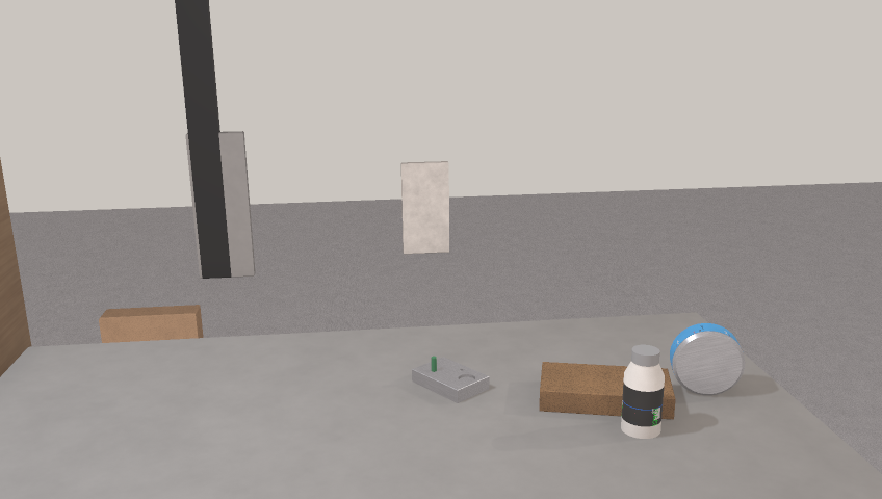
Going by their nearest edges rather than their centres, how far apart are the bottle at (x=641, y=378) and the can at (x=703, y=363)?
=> Approx. 8.0 cm.
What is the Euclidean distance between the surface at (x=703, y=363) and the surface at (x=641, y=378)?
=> Approx. 14.1 cm.
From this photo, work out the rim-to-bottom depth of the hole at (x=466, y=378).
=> Approx. 0.4 cm.
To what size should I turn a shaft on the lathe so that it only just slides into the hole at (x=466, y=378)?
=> Approx. 2.1 cm.
